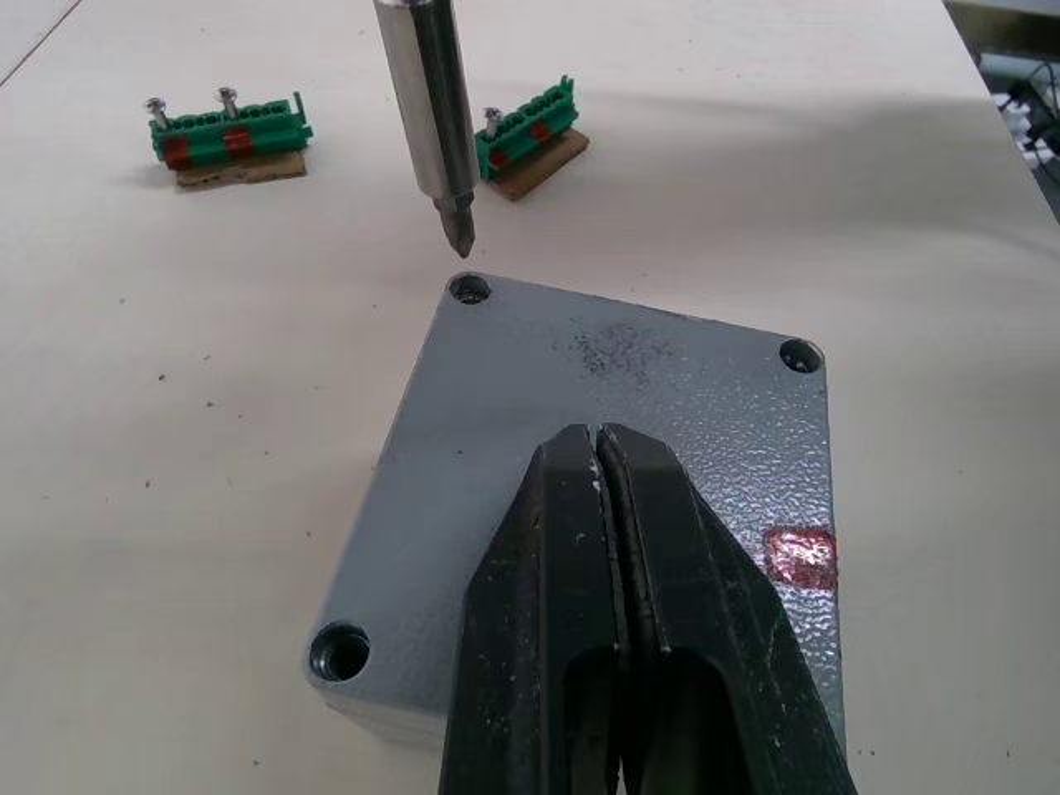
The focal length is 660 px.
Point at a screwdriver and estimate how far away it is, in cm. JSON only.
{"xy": [418, 28], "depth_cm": 8.7}
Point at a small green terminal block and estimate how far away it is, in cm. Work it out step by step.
Pixel: (547, 116)
Endpoints: (516, 111), (538, 146)
Apparent size = √((538 - 516)² + (146 - 111)²) = 41 px
Real size ≈ 1.4 cm
Depth = focal length · real size / apparent size = 660 · 1.4 / 41 = 22.5 cm
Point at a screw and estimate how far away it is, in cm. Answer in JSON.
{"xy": [156, 106], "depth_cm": 20.6}
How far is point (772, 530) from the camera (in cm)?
10.0
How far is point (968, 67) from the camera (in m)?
0.30
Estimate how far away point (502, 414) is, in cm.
11.0
